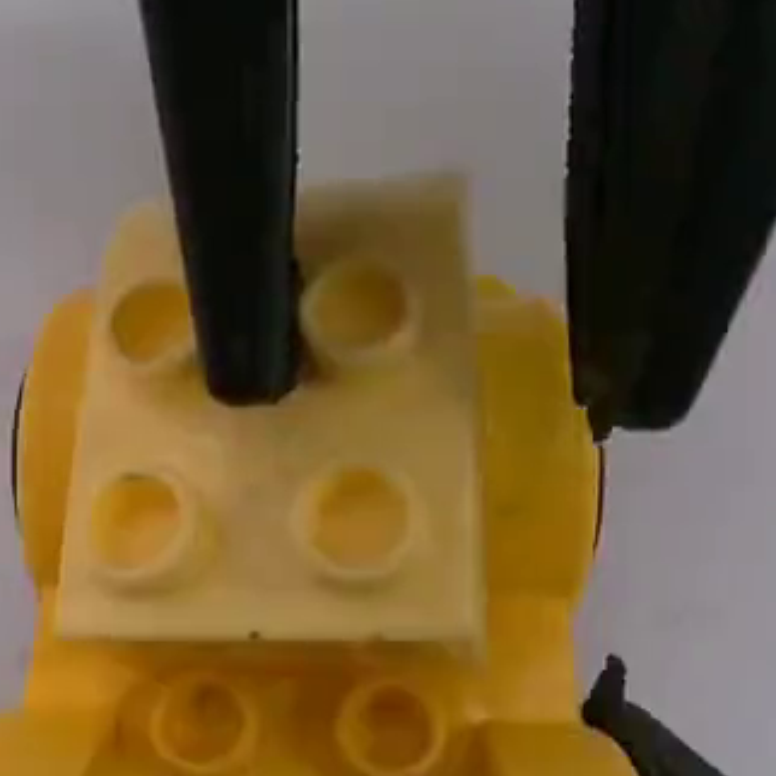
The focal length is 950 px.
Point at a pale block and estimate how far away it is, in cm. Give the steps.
Pixel: (422, 437)
Edges: (78, 409), (475, 409)
Size in pixels = 475 - 78 = 397 px
True size ≈ 3.3 cm
Distance from the camera = focal length · true size / size in pixels = 950 · 3.3 / 397 = 7.9 cm
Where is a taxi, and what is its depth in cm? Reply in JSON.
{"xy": [302, 702], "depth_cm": 8.1}
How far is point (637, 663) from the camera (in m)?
0.109
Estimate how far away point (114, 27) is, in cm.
17.2
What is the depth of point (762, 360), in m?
0.132
